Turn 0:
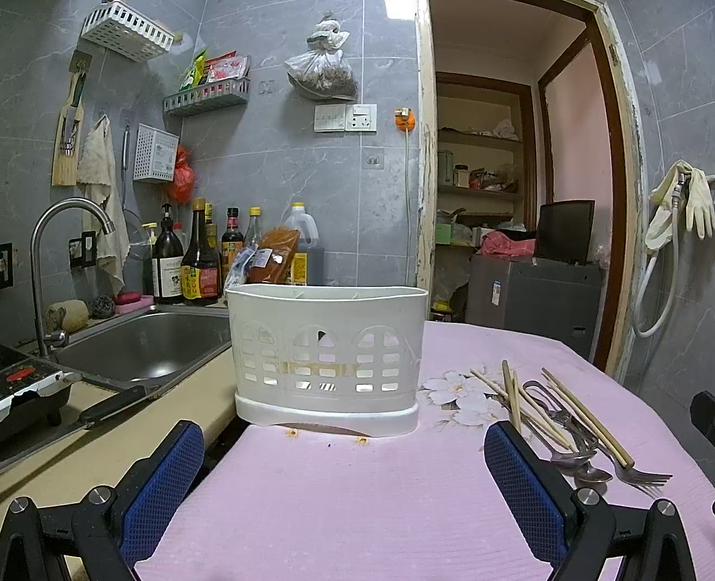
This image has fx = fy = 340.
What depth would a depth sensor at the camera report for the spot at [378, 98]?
about 82.0 cm
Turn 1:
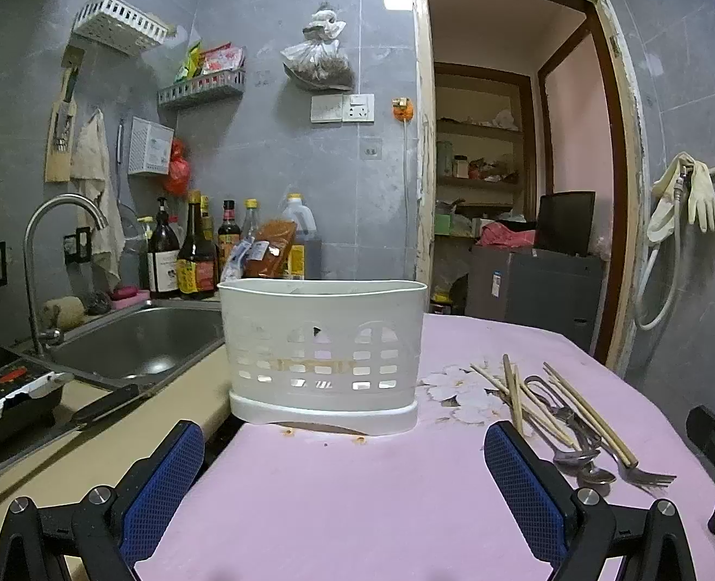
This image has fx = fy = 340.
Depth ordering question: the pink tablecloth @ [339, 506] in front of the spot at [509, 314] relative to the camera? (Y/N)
Y
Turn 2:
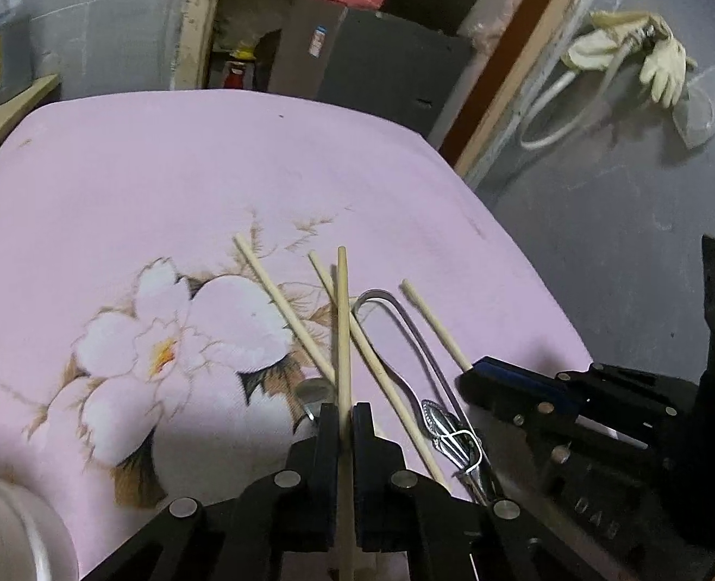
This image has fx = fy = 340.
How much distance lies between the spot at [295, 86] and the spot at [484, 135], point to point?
about 63.7 cm
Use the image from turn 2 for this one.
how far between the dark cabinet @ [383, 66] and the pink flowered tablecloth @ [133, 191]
about 95.2 cm
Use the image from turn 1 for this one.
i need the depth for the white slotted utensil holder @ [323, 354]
about 26.4 cm
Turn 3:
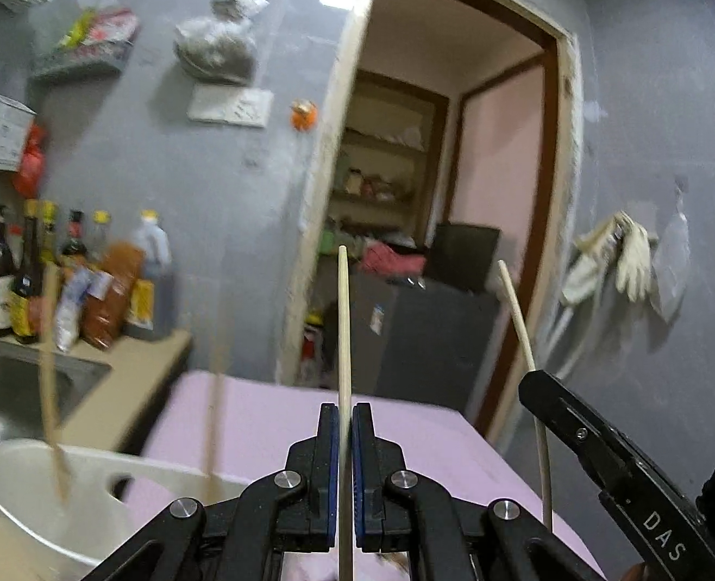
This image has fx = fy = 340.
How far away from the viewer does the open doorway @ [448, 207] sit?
about 189.2 cm
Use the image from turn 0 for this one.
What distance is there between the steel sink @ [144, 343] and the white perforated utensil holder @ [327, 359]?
about 60.0 cm
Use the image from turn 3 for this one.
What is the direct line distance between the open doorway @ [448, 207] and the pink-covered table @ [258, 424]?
about 177.5 cm
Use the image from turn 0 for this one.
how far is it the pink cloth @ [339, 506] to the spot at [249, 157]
about 93.0 cm
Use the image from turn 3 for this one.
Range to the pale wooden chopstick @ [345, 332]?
about 14.8 cm
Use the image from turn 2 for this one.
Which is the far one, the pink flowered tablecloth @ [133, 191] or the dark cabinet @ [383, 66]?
the dark cabinet
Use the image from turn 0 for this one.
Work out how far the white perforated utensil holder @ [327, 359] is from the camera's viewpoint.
about 27.4 cm
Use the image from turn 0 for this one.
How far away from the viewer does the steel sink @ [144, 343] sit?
about 64.9 cm
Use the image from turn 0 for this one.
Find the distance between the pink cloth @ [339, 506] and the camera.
about 19.0 cm
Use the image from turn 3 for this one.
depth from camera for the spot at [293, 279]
about 71.3 cm
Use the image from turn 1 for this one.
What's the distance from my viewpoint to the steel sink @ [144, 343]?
about 64.6 cm
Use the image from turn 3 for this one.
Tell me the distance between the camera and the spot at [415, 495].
about 6.7 cm
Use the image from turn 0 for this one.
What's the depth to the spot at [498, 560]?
about 13.6 cm
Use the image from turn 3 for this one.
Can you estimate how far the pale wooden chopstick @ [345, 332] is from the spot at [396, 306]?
about 101.7 cm
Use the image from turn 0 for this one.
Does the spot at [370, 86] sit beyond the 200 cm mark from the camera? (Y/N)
N
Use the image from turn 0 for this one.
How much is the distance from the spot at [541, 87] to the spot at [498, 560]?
about 240.5 cm
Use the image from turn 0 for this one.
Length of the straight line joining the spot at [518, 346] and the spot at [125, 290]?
about 90.9 cm
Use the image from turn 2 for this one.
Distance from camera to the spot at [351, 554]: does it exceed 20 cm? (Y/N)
N
